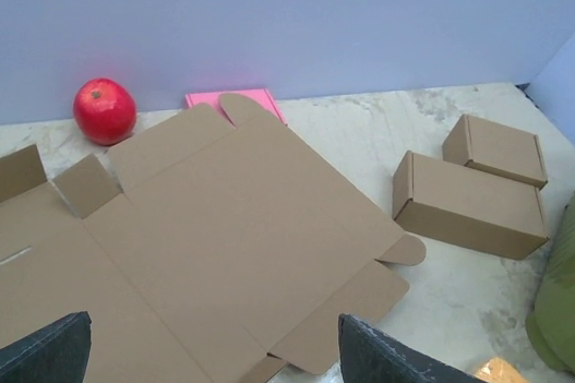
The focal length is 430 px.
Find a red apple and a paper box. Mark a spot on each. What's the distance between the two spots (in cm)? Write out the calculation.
Red apple: at (104, 107), depth ≈ 51.3 cm
Paper box: at (458, 205), depth ≈ 52.7 cm
Gap in the image plane ≈ 45.3 cm
Depth gap = 52.7 − 51.3 = 1.4 cm
Distance = √(gap in the image plane² + depth gap²) = √(45.3² + 1.4²) = 45.3 cm
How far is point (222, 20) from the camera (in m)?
0.532
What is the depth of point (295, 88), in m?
0.659
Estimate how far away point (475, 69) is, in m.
0.748
